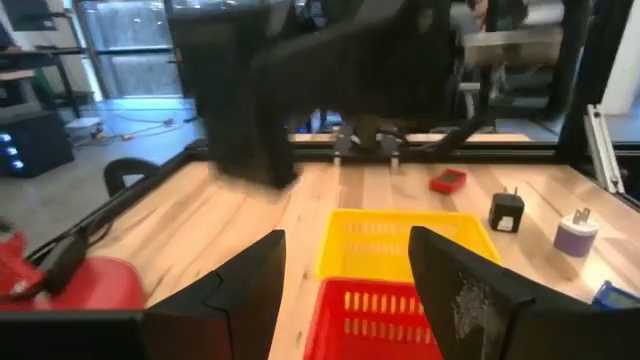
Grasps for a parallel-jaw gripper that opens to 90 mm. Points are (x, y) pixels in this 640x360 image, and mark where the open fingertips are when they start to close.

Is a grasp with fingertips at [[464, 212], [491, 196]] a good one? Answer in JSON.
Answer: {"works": false, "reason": "misses"}

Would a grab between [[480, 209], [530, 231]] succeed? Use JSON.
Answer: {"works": true}

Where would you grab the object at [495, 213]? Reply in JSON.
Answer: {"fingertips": [[480, 217], [527, 222]]}

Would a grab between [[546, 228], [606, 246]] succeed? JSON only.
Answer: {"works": true}

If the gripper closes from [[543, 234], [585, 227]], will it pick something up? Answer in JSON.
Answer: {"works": true}

